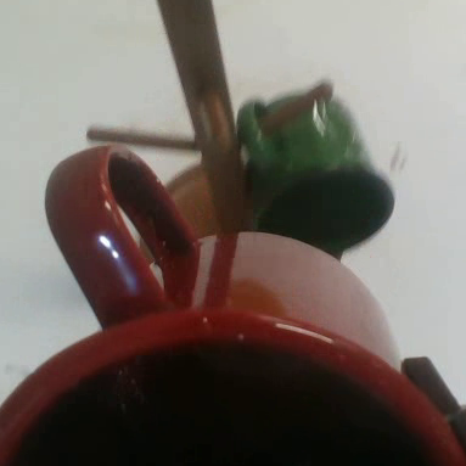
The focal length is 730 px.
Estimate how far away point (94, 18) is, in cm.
66.6
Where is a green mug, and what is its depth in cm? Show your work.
Position in the image: (319, 195)
Edges: (251, 187), (369, 166)
Span in pixels = sqrt((369 - 251)^2 + (187 - 166)^2) = 120 px
Real span ≈ 7.0 cm
Distance from the camera = focal length * real span / span in pixels = 730 * 7.0 / 120 = 42.6 cm
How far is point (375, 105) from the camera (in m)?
0.610
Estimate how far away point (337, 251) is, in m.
0.482
